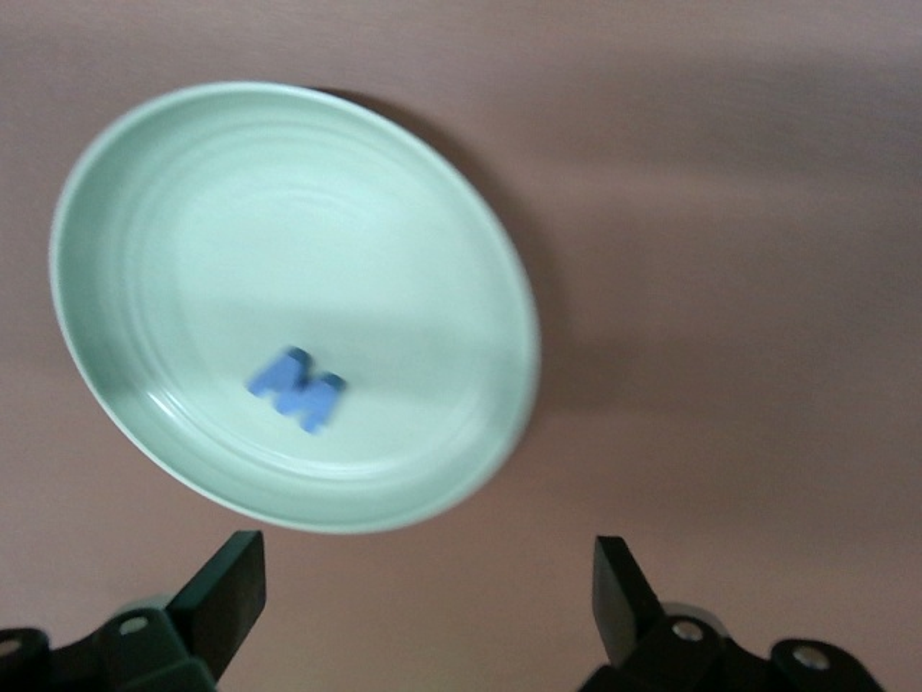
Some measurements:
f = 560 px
**Question:** How much higher or lower than the tool line is the mint green plate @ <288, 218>, as seen by the wrist camera? [centimetres]
**Answer:** Go 11.1 cm up.

**Question:** how much further forward from the jaw tips to the mint green plate
[centimetres]
**Answer:** That'd be 7.2 cm.

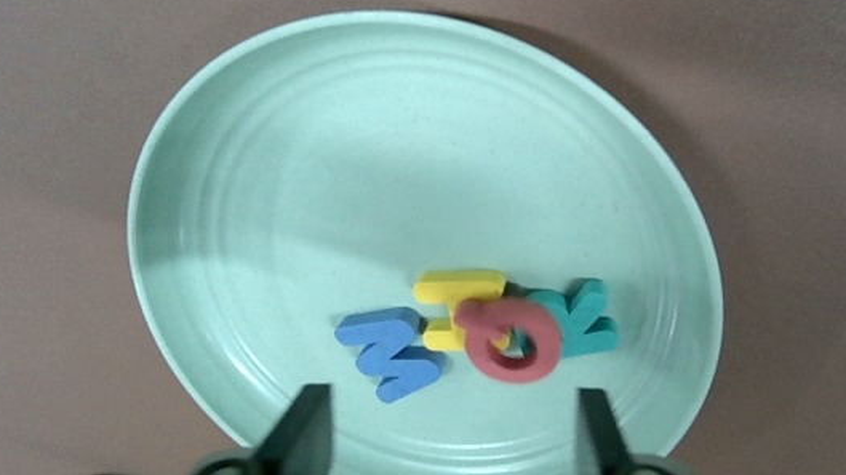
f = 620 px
**Question:** How much higher or lower than the tool line is the mint green plate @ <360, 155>, as seen by the wrist camera? [centimetres]
**Answer:** Go 7.3 cm up.

**Question:** how much further forward from the jaw tips to the blue letter
[centimetres]
**Answer:** That'd be 6.8 cm.

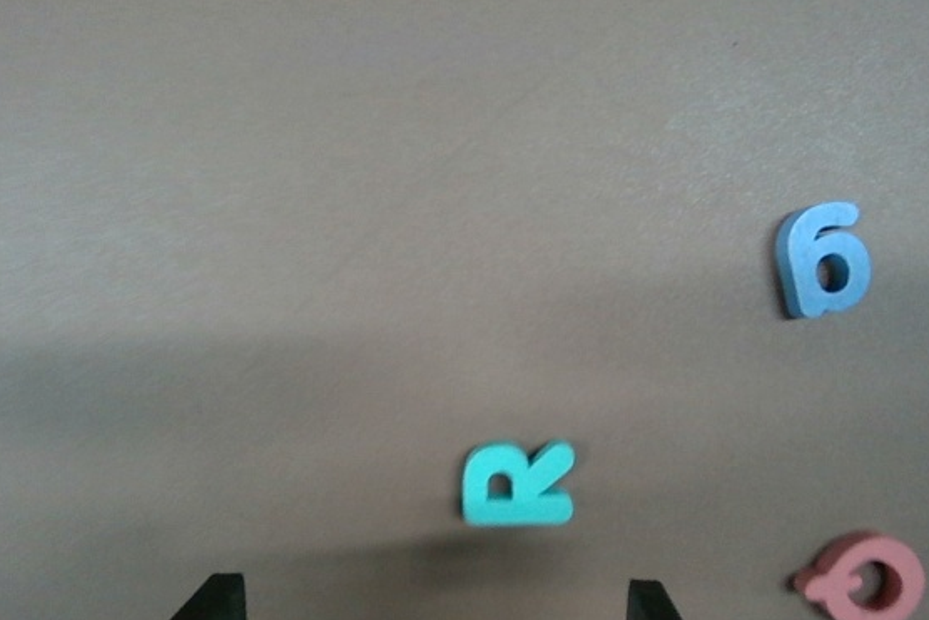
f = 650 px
**Question:** how much further forward from the jaw tips to the red letter @ <863, 580>
[centimetres]
**Answer:** That'd be 4.7 cm.

